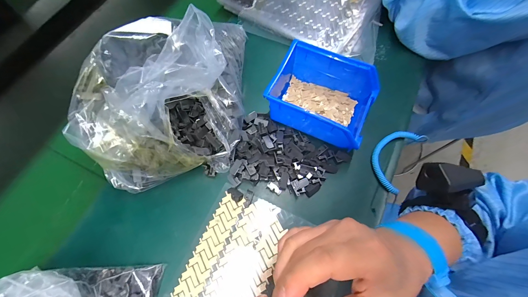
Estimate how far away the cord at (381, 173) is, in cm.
32.8
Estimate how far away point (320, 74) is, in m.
0.293
